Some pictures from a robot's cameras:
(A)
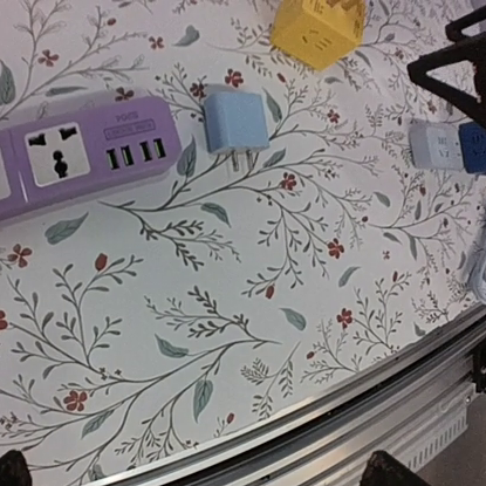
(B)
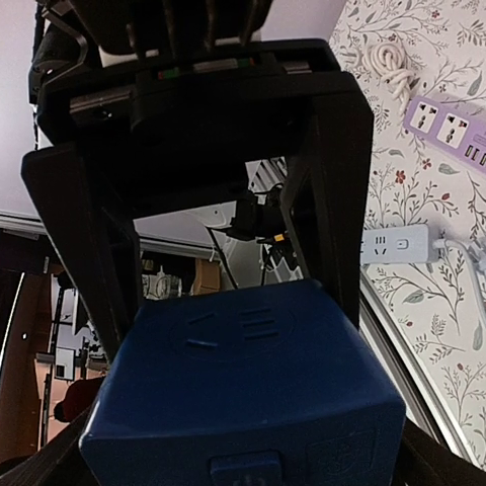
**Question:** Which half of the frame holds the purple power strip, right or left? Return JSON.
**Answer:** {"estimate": "right"}

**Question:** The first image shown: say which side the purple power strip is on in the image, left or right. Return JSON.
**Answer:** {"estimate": "left"}

